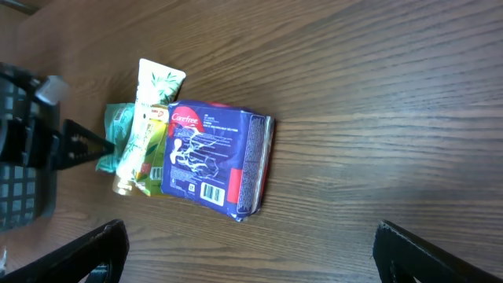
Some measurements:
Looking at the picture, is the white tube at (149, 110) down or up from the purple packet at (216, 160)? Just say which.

up

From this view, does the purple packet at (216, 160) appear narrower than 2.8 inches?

nope

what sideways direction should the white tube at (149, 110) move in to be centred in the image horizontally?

right

